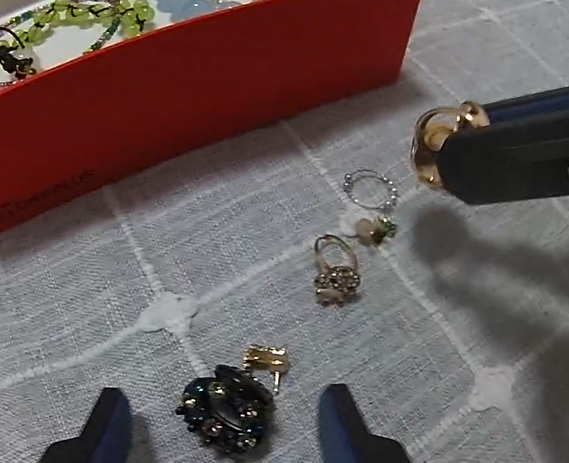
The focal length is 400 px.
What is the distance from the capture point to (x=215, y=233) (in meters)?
0.153

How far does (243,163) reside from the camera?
0.169 m

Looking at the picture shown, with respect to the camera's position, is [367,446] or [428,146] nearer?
[367,446]

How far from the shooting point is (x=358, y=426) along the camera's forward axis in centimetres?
9.9

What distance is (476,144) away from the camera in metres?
0.111

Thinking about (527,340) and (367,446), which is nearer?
(367,446)

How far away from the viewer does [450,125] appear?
126mm

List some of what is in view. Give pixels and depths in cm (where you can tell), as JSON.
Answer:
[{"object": "thin silver ring", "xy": [370, 191]}, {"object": "dark blue jewelled brooch", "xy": [225, 422], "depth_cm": 11.4}, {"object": "gold ring", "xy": [428, 140]}, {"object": "small flower ring", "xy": [332, 274]}, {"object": "green bead bracelet", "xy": [72, 16]}, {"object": "red box", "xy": [162, 114], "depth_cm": 15.0}]

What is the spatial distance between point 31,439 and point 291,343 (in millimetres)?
82

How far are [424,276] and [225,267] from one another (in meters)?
0.064

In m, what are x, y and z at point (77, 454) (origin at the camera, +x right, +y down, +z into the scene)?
(-0.041, 0.045, 0.082)

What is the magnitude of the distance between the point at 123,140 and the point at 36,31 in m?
0.061

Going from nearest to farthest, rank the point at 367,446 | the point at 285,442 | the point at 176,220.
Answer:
1. the point at 367,446
2. the point at 285,442
3. the point at 176,220

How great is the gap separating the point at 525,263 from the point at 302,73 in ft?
0.340

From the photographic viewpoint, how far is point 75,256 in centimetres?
14.6

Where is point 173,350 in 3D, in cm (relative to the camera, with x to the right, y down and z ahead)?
(-3.2, 3.4, 13.2)

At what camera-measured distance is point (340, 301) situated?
0.143 meters

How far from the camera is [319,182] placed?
0.545 feet
